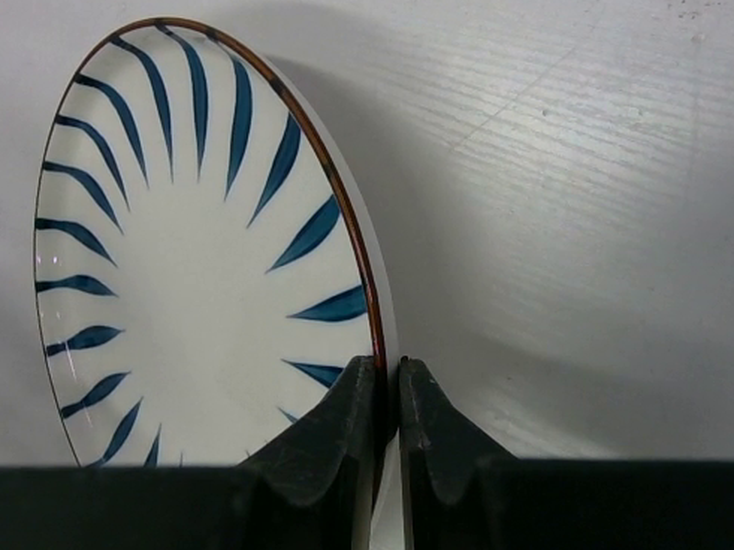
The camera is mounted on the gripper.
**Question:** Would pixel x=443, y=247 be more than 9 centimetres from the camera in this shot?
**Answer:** Yep.

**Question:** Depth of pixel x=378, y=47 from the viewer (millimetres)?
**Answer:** 188 millimetres.

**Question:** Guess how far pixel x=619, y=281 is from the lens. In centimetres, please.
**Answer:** 16.3 centimetres.

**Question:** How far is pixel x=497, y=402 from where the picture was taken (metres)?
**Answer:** 0.184 metres.

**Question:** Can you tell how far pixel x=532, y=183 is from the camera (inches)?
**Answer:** 6.7 inches.

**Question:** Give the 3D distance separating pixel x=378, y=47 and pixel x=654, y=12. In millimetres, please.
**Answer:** 80 millimetres.

